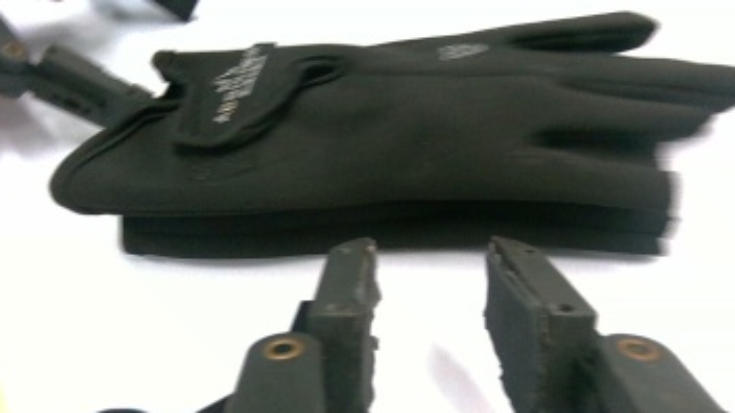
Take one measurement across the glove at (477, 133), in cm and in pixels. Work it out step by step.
Real size ≈ 22.2 cm
Endpoints: (92, 138), (693, 131)
Size in pixels = √((693 − 92)² + (138 − 131)²) = 601 px
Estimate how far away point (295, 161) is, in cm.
15.0
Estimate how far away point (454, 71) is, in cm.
15.4
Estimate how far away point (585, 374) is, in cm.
7.0
